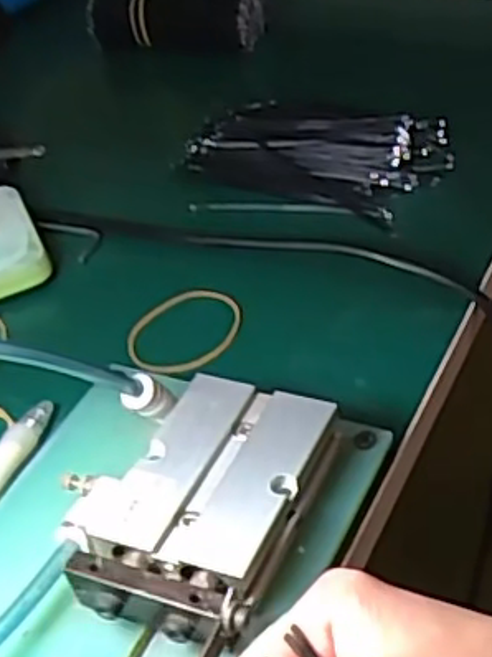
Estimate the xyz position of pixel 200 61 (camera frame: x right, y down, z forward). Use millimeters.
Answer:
(-25, -162, 606)

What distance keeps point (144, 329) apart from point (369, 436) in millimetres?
125

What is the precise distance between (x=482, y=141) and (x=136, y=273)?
0.19 metres

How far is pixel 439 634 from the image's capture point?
0.763 ft

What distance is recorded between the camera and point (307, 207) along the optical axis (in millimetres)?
452

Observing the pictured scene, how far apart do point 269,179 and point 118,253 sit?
0.08m

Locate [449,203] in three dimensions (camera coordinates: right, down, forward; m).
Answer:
(0.097, -0.058, 0.440)

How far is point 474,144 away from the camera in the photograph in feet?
1.56

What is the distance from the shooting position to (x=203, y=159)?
1.585 ft

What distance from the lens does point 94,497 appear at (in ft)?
1.00

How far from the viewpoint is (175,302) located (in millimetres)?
413

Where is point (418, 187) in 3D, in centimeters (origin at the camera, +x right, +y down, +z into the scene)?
(8.4, -6.7, 45.3)

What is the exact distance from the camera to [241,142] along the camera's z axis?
0.48 m

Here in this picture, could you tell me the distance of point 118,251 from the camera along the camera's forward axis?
1.479ft

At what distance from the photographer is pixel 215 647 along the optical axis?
25.1 cm

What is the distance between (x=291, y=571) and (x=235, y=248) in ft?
0.60
